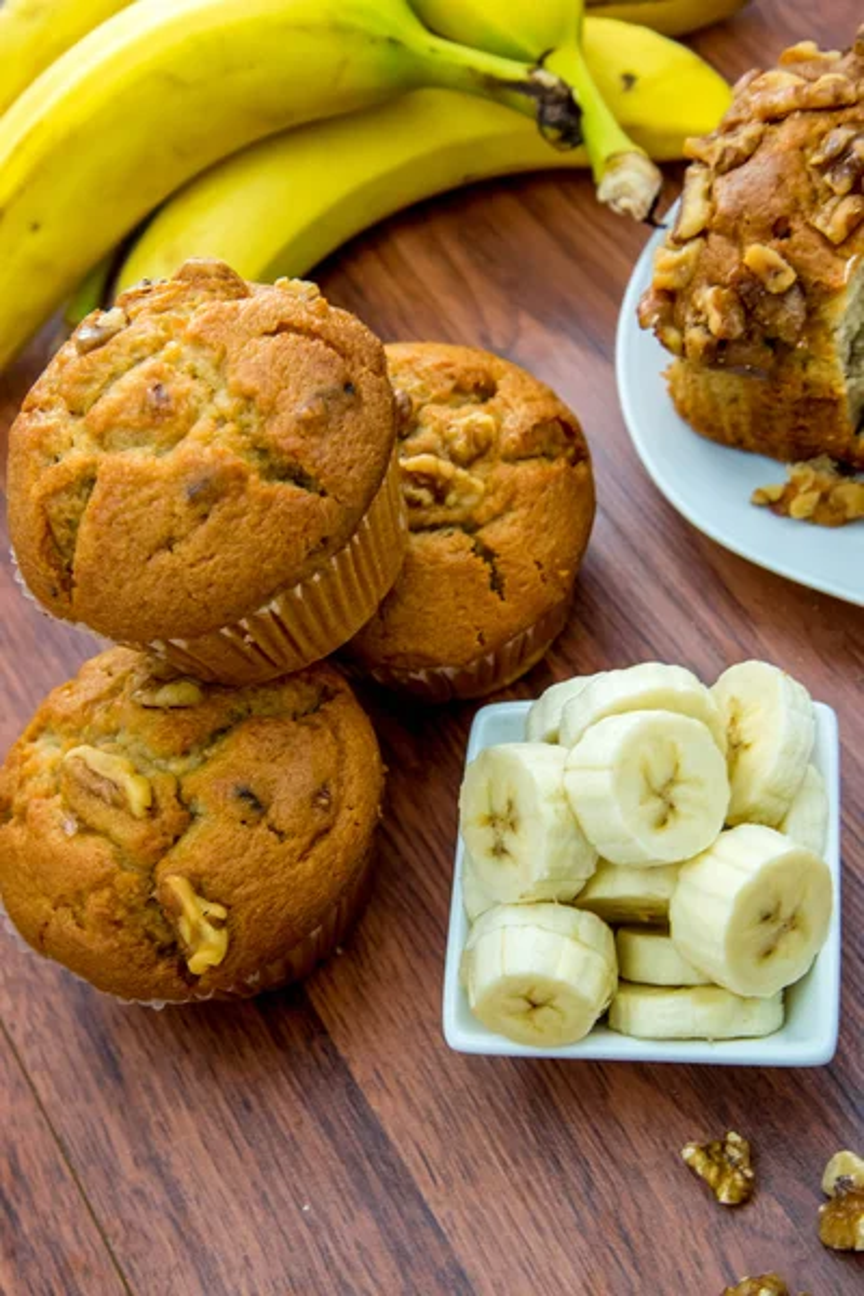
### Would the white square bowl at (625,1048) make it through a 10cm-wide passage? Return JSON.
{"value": true}

